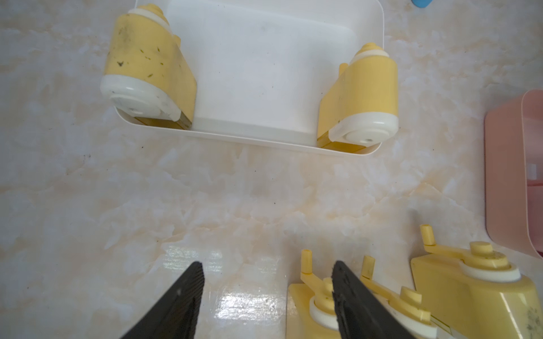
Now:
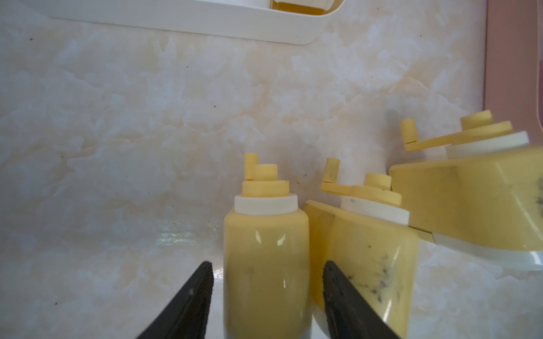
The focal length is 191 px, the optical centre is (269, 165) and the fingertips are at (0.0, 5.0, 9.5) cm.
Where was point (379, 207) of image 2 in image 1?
[415, 325]
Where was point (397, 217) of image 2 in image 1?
[429, 333]
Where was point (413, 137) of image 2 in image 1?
[431, 242]
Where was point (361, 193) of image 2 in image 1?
[401, 309]
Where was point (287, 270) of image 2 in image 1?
out of view
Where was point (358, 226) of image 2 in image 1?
out of view
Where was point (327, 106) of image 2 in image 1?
[361, 205]
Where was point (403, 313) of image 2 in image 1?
out of view
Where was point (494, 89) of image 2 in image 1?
[493, 197]
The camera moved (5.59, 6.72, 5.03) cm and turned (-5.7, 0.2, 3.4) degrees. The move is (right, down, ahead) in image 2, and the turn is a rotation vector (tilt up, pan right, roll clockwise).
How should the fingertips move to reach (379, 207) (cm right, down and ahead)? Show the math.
In image 1: (415, 325)
Lens distortion: small, but non-square pixels can throw off triangulation
Depth ≈ 9.8 cm
Right of the camera ≈ 5.7 cm
Down from the camera ≈ 2.0 cm
Offset = (right, down, depth) - fingertips = (5.7, 2.0, 9.8) - (0.0, 5.0, 9.5) = (5.7, -3.0, 0.3) cm
Between the fingers? no
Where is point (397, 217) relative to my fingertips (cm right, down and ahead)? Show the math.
In image 1: (429, 333)
Lens distortion: small, but non-square pixels can throw off triangulation
Depth ≈ 9.7 cm
Right of the camera ≈ 6.6 cm
Down from the camera ≈ 2.5 cm
Offset = (right, down, depth) - fingertips = (6.6, 2.5, 9.7) - (0.0, 5.0, 9.5) = (6.6, -2.5, 0.2) cm
Between the fingers? no
